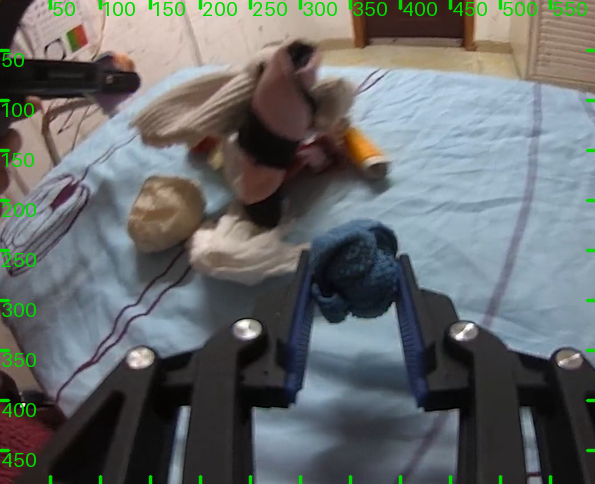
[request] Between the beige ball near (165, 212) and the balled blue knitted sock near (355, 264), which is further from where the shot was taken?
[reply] The beige ball is farther.
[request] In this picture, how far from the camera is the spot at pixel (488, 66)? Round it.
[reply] Approximately 181 centimetres.
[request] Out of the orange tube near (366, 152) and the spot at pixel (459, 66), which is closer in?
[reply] It looks like the orange tube near (366, 152) is nearer.
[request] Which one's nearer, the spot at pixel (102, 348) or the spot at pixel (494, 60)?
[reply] Going with the spot at pixel (102, 348).
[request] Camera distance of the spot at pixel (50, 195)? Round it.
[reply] The depth is 31 centimetres.
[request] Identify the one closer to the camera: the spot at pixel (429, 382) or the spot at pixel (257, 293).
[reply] The spot at pixel (429, 382), I think.
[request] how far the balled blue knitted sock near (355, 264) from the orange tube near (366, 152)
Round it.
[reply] roughly 13 centimetres
